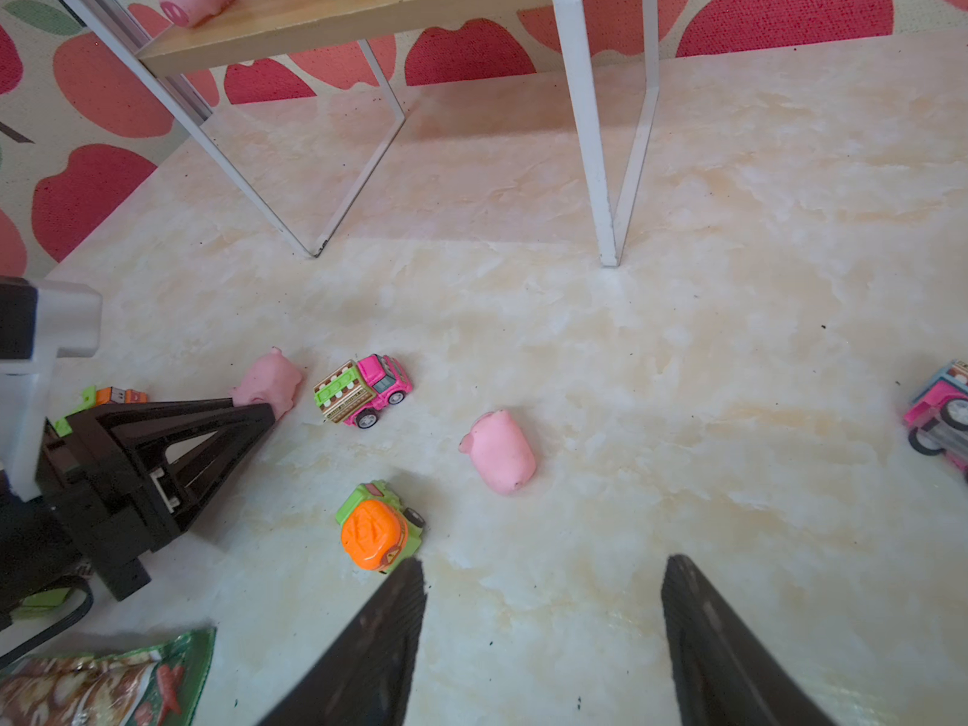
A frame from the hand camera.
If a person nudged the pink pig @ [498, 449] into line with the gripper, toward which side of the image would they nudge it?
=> right
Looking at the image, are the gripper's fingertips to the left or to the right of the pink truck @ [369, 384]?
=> right
